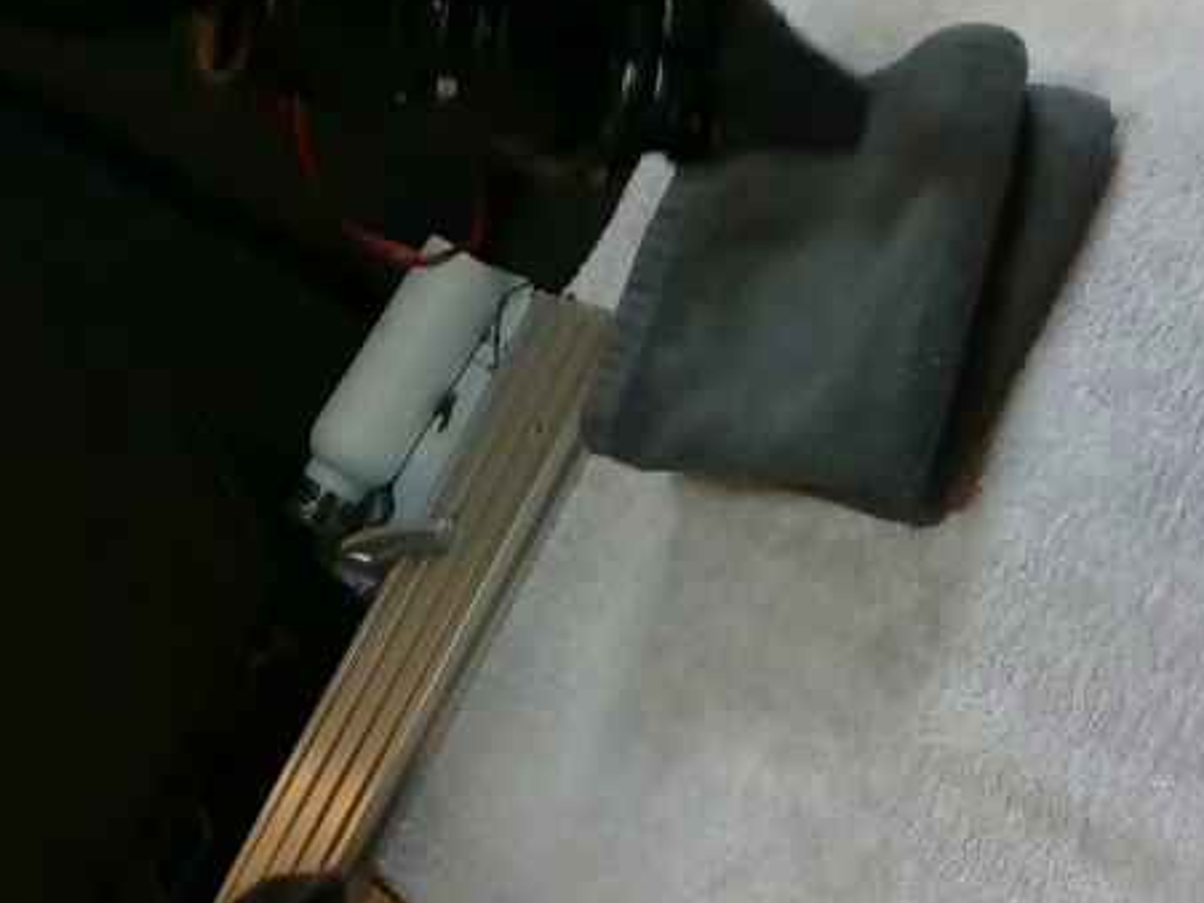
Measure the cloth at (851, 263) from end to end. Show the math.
True span ≈ 17.1 cm
Endpoints: (751, 483), (959, 28)
Span in the image = √((959 − 751)² + (483 − 28)²) = 500 px
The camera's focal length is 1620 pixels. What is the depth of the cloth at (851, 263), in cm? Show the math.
Distance = focal length × true span ÷ span in the image = 1620 × 17.1 ÷ 500 = 55.4 cm
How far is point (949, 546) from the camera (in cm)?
53.6
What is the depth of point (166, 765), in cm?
126.8
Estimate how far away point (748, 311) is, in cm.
60.8
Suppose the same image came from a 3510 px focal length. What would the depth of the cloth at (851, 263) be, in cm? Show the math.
Distance = focal length × true span ÷ span in the image = 3510 × 17.1 ÷ 500 = 120.0 cm
